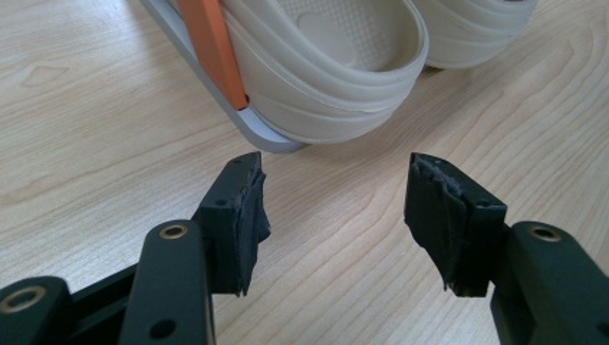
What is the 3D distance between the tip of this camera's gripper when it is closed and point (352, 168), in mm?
73

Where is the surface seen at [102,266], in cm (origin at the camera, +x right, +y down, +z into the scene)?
(-8.6, 4.0, 13.2)

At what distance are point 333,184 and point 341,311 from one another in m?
0.065

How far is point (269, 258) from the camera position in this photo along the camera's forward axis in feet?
0.491

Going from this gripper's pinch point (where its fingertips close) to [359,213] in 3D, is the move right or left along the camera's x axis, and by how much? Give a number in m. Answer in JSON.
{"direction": "right", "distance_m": 0.020}

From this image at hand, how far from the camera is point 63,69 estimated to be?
0.540ft

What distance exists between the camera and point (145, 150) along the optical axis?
15.7cm

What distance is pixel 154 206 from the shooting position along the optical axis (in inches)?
5.78

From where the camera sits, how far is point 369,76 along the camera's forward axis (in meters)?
0.126

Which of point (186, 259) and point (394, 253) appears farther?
point (394, 253)

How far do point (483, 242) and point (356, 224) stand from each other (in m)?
0.097

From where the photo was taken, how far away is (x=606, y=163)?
242 millimetres

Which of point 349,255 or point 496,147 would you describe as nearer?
point 349,255

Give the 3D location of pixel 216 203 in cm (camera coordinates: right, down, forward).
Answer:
(-2.1, 0.7, 7.5)

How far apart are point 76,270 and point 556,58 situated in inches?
15.56

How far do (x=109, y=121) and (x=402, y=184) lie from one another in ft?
0.540

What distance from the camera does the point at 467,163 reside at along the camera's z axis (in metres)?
0.207

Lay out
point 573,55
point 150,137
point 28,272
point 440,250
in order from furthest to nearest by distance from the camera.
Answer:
point 573,55
point 150,137
point 28,272
point 440,250

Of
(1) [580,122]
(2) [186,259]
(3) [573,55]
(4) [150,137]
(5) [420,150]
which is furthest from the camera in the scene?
(3) [573,55]

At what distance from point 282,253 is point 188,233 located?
8.8 centimetres

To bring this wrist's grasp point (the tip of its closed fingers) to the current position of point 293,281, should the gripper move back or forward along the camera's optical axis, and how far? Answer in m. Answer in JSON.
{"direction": "forward", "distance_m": 0.037}

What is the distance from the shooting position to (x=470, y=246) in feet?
0.242

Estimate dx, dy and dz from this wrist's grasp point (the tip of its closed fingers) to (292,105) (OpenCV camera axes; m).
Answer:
(-0.015, -0.032, 0.029)

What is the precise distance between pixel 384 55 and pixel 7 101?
186 mm

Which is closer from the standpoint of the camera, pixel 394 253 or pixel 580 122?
pixel 394 253

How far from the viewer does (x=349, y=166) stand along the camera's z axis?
0.183 m

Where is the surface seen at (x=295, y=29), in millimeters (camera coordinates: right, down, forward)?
(-4, -57, 125)
